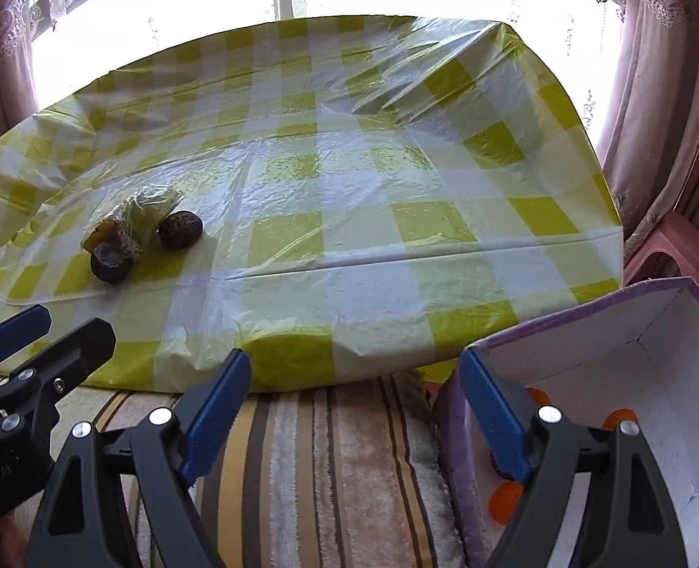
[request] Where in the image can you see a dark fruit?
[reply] 180,230
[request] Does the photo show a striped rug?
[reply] Yes.
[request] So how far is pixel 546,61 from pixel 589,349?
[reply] 0.801 metres.
